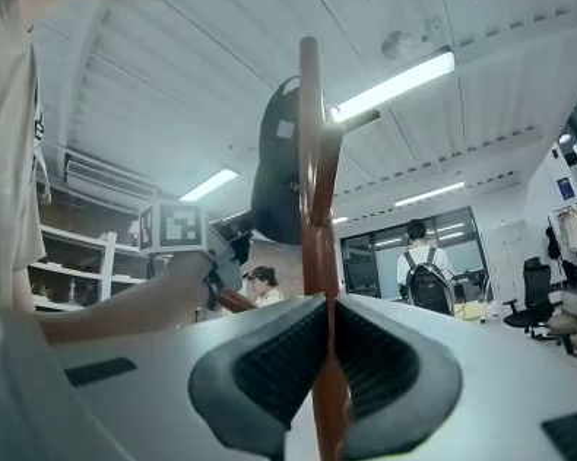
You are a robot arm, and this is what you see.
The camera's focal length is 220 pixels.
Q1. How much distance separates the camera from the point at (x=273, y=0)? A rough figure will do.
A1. 3 ft

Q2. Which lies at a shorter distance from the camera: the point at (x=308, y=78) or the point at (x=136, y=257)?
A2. the point at (x=308, y=78)

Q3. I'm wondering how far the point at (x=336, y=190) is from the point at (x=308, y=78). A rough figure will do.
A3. 12 ft

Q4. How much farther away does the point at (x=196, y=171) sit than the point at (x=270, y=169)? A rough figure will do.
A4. 9 ft

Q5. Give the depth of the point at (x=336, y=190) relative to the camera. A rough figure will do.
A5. 12 ft

